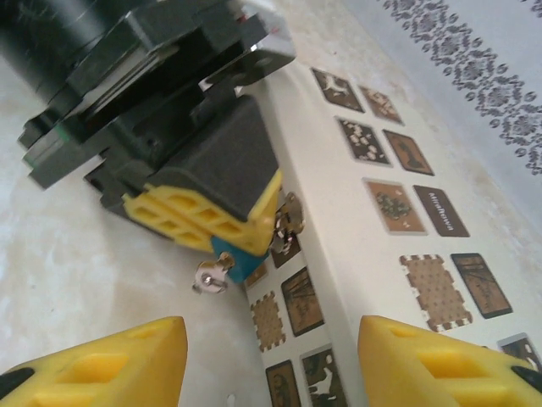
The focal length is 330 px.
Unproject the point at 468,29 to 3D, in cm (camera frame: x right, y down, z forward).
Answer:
(32.0, -28.8, 53.3)

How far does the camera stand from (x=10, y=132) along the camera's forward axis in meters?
0.211

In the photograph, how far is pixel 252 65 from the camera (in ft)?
0.591

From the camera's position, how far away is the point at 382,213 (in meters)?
0.189

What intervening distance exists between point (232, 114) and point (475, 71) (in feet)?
1.848

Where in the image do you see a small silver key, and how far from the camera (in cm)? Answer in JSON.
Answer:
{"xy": [210, 275], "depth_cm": 14.4}

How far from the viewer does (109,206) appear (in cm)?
14.0

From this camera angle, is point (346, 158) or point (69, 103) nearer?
point (69, 103)

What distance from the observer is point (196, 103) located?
128mm

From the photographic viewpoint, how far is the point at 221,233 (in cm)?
14.2

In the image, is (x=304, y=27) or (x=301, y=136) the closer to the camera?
(x=301, y=136)

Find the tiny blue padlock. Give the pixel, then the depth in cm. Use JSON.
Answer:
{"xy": [240, 259], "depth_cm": 15.2}

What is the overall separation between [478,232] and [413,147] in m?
0.077

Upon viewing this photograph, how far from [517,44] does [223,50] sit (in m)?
0.579

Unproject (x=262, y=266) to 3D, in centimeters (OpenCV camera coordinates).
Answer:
(-0.5, 3.4, 18.9)

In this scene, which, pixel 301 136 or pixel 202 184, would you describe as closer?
pixel 202 184

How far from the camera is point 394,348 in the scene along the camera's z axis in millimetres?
71

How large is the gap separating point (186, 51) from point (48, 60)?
1.67 inches

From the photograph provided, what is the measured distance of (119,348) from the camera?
0.234 feet
